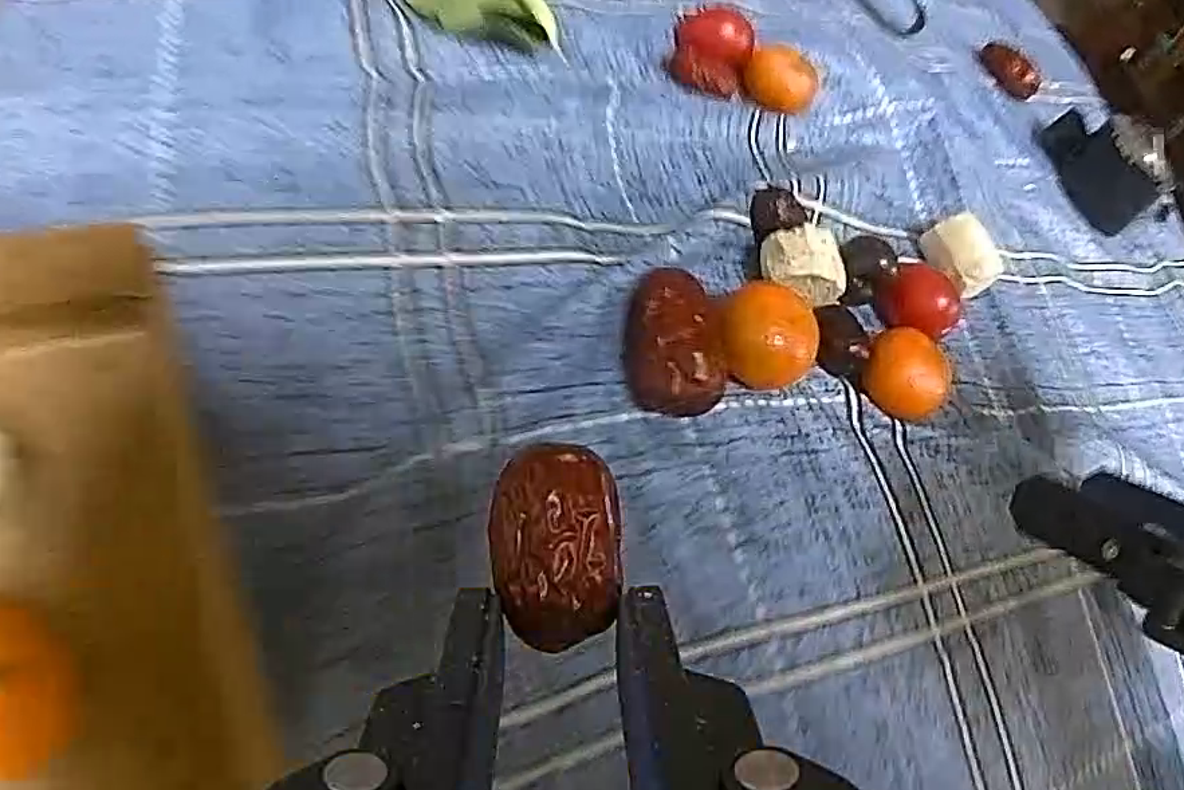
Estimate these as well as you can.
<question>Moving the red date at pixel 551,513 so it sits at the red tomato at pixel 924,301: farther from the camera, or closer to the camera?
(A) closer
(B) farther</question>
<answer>(B)</answer>
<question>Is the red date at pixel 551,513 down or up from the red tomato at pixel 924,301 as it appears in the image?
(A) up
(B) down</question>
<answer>(B)</answer>
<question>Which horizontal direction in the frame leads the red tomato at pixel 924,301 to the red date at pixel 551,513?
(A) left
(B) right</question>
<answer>(A)</answer>
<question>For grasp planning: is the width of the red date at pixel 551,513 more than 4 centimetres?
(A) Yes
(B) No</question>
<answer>(B)</answer>
